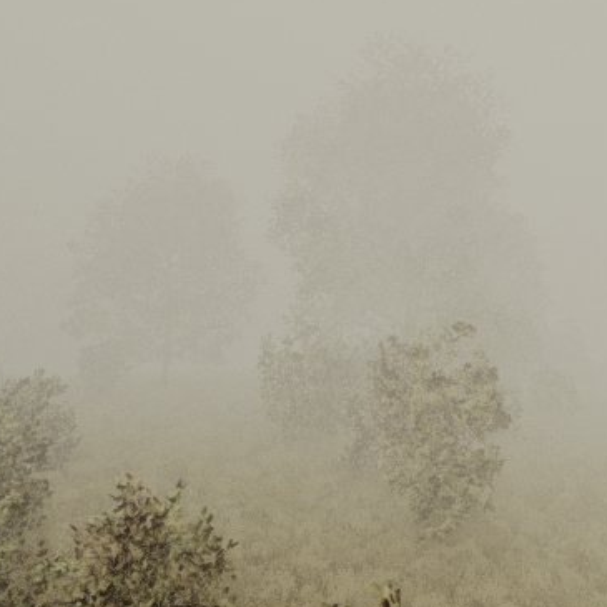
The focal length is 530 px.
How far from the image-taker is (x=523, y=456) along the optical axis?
1702cm

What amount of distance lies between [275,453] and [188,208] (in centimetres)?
2024

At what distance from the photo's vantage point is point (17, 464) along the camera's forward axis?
10.2 metres

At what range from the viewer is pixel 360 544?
425 inches

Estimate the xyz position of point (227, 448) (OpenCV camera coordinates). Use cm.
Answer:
(-258, 485, 1889)

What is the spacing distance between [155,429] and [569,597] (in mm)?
16264

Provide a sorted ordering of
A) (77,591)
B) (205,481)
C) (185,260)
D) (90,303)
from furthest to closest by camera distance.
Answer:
1. (90,303)
2. (185,260)
3. (205,481)
4. (77,591)

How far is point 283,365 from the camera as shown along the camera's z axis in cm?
1945

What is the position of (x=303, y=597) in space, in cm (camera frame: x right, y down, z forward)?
(2, 453, 876)

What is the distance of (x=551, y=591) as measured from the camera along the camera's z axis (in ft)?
28.1

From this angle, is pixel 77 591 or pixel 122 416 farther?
pixel 122 416

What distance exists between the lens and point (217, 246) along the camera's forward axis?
3495 cm

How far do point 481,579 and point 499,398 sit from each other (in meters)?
3.07

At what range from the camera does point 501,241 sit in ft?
91.5

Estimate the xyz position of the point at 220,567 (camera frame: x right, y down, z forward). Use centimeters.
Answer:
(-101, 321, 693)

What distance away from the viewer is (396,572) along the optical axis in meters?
9.20

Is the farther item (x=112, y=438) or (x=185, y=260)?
(x=185, y=260)

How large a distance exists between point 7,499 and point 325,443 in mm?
12211

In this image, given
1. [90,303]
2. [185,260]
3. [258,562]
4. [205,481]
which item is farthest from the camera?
[90,303]

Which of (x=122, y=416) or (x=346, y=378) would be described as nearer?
(x=346, y=378)

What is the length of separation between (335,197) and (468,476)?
69.4 feet

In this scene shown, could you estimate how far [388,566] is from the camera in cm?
956
